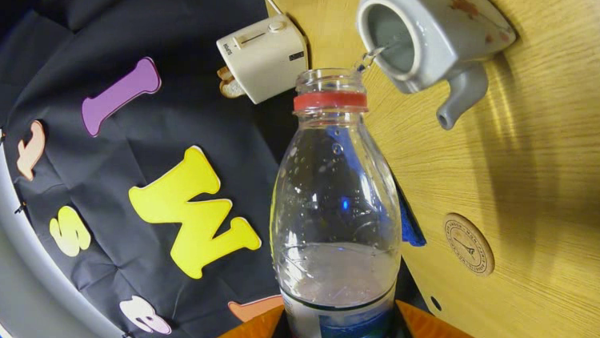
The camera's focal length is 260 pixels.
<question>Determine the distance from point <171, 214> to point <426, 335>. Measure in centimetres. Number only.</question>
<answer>71.3</answer>
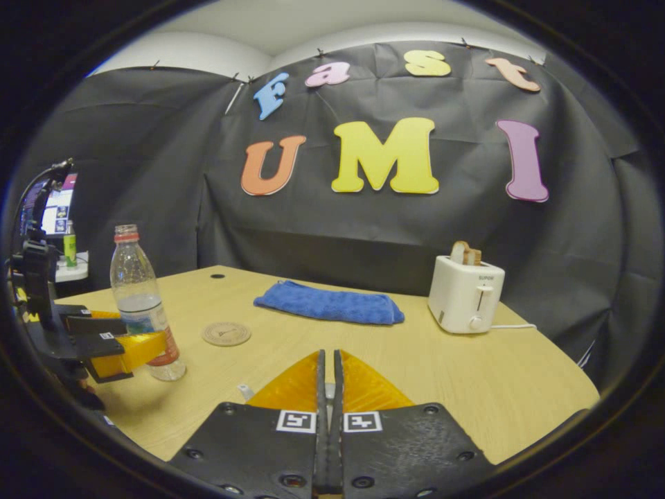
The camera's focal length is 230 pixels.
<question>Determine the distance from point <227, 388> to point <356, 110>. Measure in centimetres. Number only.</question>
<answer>103.6</answer>
